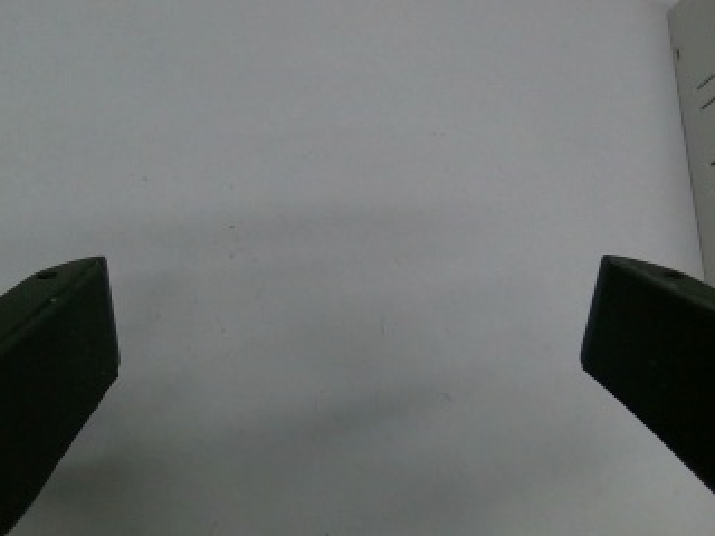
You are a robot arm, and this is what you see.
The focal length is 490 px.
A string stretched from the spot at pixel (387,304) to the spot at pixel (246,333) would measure 4 cm.
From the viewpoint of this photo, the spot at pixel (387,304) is 13 cm away.
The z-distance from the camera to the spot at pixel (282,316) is 12 cm.
